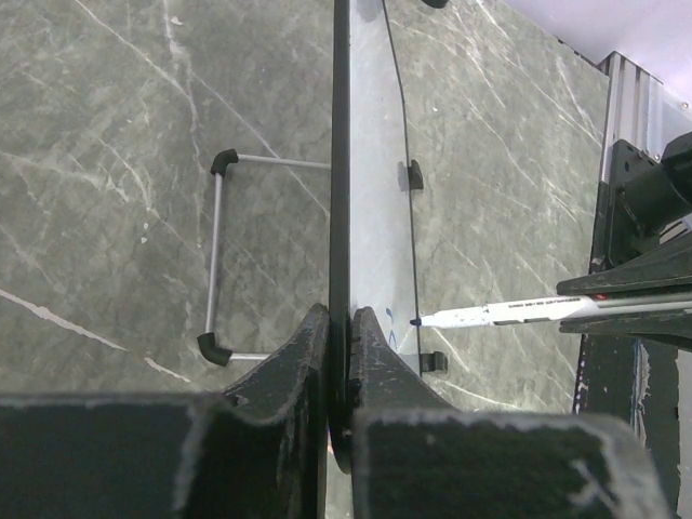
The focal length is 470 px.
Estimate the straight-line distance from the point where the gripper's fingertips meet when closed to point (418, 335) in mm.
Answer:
205

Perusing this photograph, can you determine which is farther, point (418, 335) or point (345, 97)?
point (418, 335)

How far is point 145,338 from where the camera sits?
0.294 metres

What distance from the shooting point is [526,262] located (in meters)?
0.434

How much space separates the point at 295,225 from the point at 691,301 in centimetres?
25.9

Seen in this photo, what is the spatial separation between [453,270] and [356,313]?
0.278m

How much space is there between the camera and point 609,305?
0.618 feet

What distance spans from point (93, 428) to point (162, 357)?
28.1cm

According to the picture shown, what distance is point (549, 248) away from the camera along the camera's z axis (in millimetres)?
453

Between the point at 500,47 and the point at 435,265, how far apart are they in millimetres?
334

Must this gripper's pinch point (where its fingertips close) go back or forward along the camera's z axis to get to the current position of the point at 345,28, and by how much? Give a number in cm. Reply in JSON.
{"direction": "forward", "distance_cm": 2.6}

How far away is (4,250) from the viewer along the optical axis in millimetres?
288

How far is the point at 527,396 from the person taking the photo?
1.229ft

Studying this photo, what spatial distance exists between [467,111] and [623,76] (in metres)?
0.321

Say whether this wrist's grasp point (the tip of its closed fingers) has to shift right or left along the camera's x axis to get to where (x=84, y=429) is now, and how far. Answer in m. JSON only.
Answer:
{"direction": "left", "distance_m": 0.019}

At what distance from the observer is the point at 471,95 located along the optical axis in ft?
1.657

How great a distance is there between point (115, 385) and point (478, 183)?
0.352 meters

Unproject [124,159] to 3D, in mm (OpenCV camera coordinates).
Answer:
(-157, -71, 337)

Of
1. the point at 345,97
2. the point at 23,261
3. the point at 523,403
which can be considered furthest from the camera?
the point at 523,403

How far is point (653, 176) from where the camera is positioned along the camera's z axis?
474 mm

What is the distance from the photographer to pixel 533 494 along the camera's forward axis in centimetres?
3.0

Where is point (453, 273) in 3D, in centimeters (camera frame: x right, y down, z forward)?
(9.3, 1.2, 39.9)

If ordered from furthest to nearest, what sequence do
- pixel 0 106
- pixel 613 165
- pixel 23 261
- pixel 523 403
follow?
pixel 613 165 > pixel 523 403 > pixel 0 106 > pixel 23 261

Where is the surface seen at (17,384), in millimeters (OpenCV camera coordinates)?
(-181, 69, 263)

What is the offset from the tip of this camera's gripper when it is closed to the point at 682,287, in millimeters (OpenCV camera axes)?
(140, -7, 37)

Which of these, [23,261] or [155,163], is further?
[155,163]
